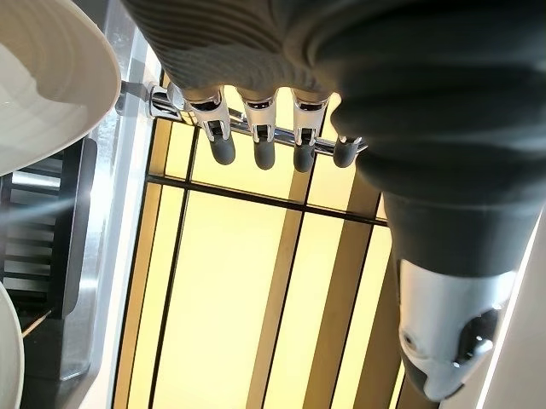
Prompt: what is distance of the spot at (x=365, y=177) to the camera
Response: About 7.3 centimetres.

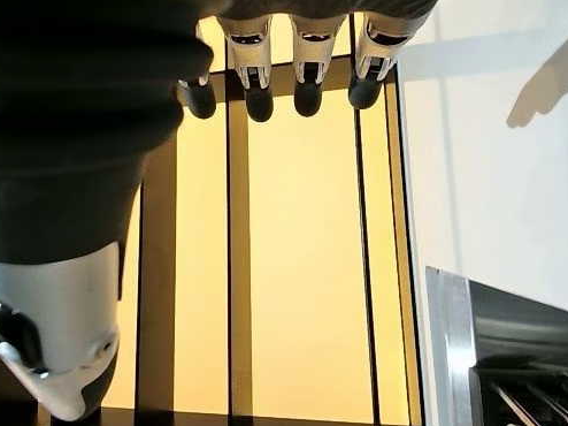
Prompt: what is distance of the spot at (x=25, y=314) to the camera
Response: About 6.6 centimetres.

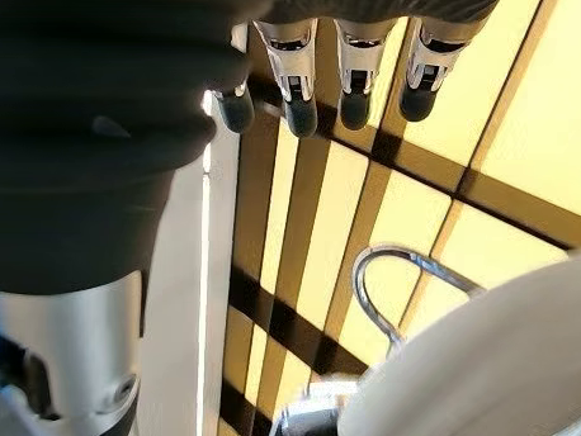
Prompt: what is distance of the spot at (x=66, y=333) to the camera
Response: About 6.9 centimetres.

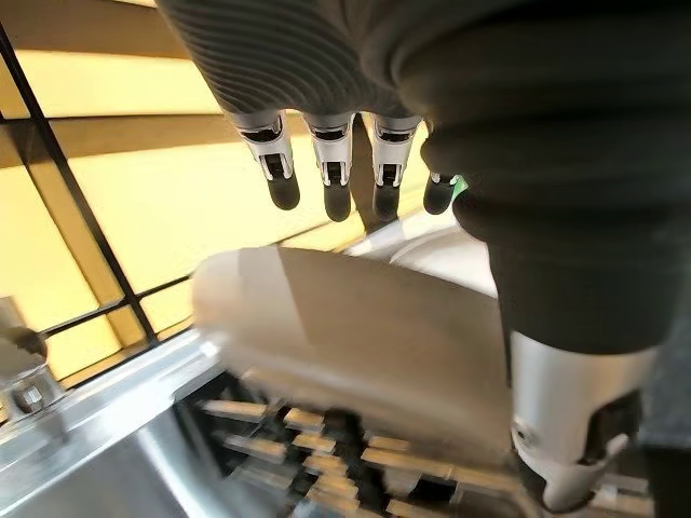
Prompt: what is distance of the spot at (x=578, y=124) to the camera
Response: About 4.7 centimetres.

